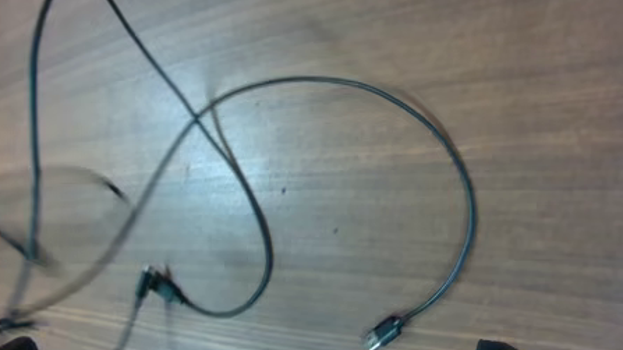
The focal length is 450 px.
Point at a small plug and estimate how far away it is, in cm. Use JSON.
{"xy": [385, 332], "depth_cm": 32.9}
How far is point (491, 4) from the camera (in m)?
0.29
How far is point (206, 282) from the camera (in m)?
0.41
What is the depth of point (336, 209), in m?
0.35
